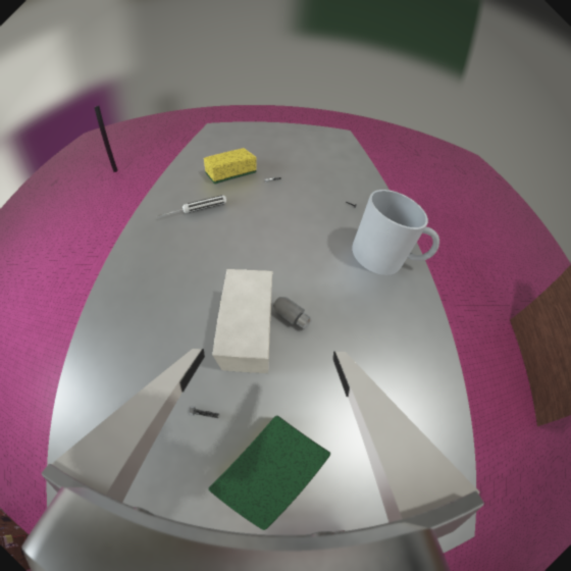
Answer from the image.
Q1. What's the z-distance of the point at (x=370, y=345) from the camera? Use inches.
A1. 10.6 inches

Q2. Tell me the distance from the viewpoint to the screwdriver at (x=200, y=205). Use inches.
A2. 15.2 inches

Q3. Work out how far the sponge at (x=270, y=473) is from the mug at (x=388, y=238). Use inches.
A3. 11.4 inches

Q4. checking depth order, the plug at (x=292, y=312) or the bolt at (x=203, y=412) nearer the camera?
A4. The bolt

Q5. What's the distance to the point at (x=147, y=230) from the camera position? Use inches.
A5. 14.2 inches

Q6. Between the screwdriver at (x=200, y=205) and the box at (x=244, y=321), how far is it? Use inches.
A6. 10.4 inches

Q7. Say the depth of the mug at (x=388, y=238). Use inches.
A7. 11.1 inches

